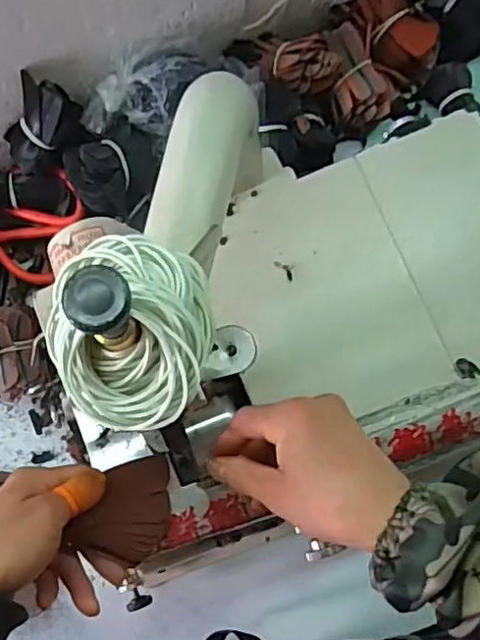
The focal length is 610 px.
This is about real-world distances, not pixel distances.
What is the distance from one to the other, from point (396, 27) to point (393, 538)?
0.49m

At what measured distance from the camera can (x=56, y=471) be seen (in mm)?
365

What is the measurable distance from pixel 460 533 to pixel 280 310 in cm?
20.7

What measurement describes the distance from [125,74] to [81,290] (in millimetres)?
405

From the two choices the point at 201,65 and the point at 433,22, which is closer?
the point at 201,65

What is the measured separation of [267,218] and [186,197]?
5.32 inches

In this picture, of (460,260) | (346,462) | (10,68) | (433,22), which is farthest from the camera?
(433,22)

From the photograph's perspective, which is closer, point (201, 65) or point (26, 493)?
point (26, 493)

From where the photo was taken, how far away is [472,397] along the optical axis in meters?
0.42

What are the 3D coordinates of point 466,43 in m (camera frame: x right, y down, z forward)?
(0.197, -0.237, 0.632)

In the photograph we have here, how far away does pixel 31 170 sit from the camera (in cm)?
56.2

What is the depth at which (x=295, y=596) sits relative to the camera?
0.51 meters

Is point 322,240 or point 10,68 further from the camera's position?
point 10,68

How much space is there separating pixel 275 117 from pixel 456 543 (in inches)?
15.91

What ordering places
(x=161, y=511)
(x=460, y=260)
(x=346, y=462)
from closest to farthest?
(x=346, y=462) < (x=161, y=511) < (x=460, y=260)

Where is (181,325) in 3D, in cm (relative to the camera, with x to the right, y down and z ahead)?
(-2.3, 0.3, 23.2)

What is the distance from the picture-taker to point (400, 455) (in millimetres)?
416

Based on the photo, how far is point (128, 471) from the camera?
392mm

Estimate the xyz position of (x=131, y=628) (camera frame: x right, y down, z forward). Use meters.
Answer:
(-0.097, 0.278, 0.502)

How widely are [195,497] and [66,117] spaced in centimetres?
33.6

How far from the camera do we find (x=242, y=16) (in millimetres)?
595

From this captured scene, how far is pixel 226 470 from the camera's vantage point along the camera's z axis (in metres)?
0.36

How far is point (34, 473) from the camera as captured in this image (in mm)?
358
